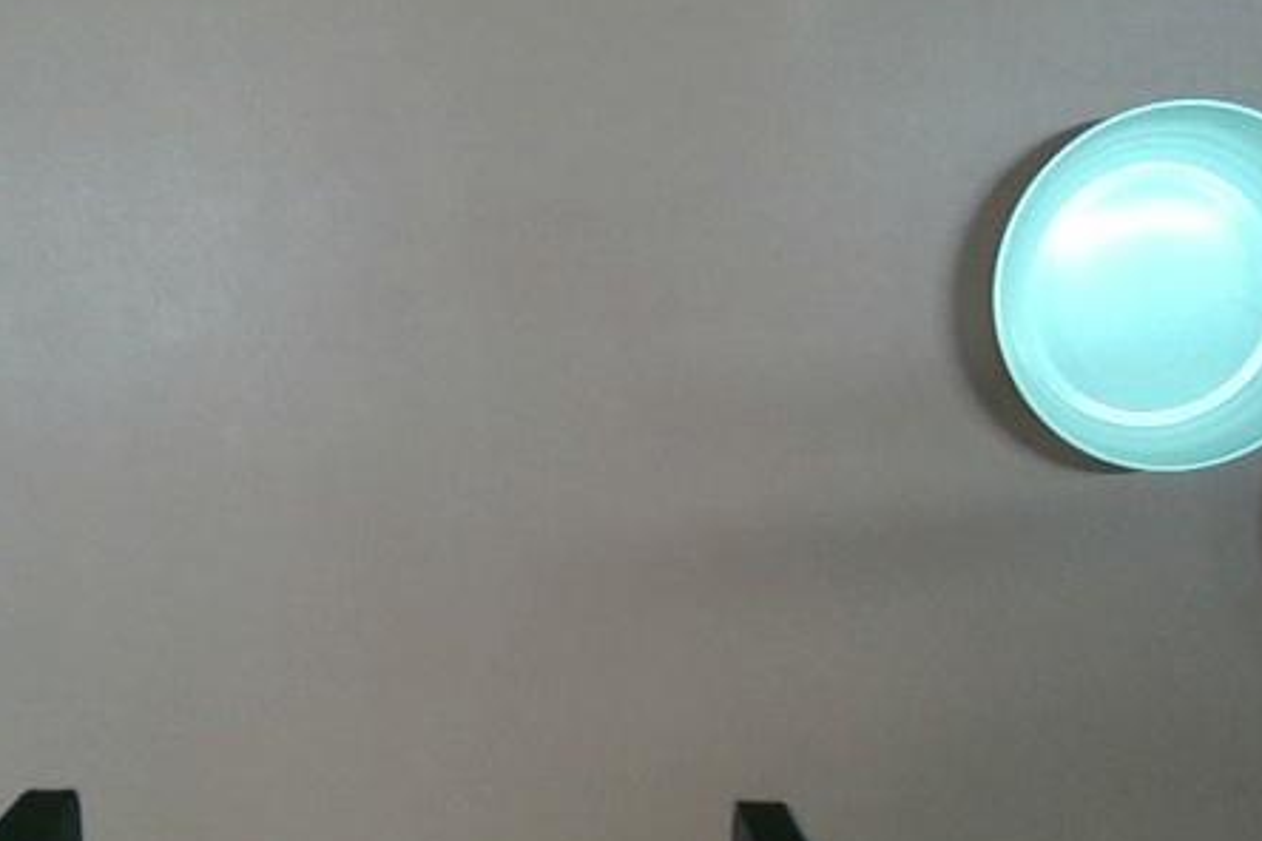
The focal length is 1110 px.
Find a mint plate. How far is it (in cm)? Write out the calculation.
Location: (1172, 282)
Opposite edges: (1178, 100), (1178, 470)
Apparent span = 470 - 100 = 370 px
Actual span ≈ 19.9 cm
Depth = focal length · actual span / apparent span = 1110 · 19.9 / 370 = 59.7 cm
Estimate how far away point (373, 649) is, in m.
0.64
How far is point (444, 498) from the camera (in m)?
0.63
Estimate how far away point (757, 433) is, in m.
0.62
